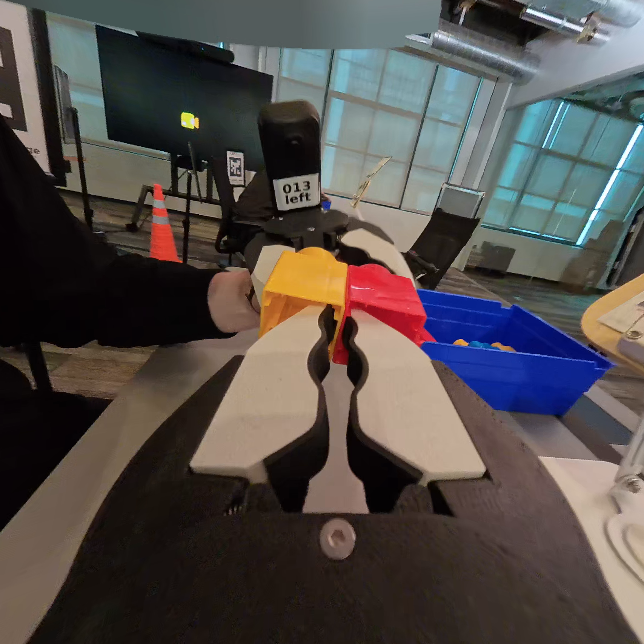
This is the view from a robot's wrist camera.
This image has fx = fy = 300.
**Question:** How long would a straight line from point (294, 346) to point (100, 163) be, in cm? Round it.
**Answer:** 555 centimeters

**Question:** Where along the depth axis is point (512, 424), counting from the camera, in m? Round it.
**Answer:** 0.40 meters

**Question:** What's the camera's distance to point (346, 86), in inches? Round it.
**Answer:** 175 inches

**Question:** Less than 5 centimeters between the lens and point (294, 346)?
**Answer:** No

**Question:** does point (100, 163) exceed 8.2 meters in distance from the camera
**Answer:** No

